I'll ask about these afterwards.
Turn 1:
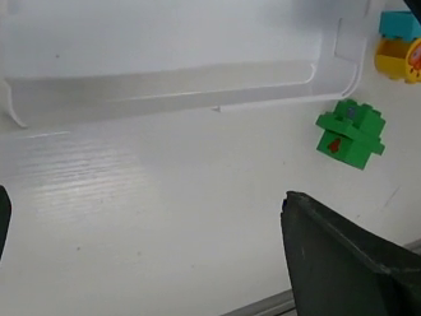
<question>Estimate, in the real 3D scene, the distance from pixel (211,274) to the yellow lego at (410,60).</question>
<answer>roughly 25.1 centimetres</answer>
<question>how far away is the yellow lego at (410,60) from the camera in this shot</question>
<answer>roughly 44.7 centimetres</answer>
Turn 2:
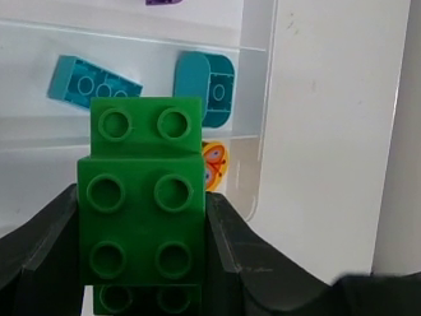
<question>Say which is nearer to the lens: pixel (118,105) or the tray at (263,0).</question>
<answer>pixel (118,105)</answer>
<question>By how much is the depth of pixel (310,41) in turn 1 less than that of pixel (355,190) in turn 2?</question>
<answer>32.6 centimetres</answer>
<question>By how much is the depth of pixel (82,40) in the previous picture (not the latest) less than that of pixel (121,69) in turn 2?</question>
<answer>9.8 centimetres</answer>
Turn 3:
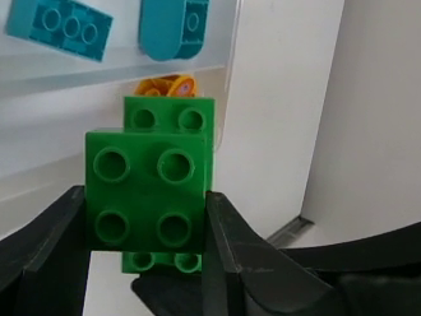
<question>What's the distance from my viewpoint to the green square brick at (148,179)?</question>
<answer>roughly 13.6 centimetres</answer>
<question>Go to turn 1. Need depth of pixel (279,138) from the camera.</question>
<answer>roughly 42.3 centimetres</answer>
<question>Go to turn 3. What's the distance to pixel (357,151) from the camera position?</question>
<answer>roughly 85.7 centimetres</answer>
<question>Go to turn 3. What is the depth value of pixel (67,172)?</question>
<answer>roughly 36.1 centimetres</answer>
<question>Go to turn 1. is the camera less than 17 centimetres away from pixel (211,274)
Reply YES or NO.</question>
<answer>NO</answer>
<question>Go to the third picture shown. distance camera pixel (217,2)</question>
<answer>roughly 43.3 centimetres</answer>
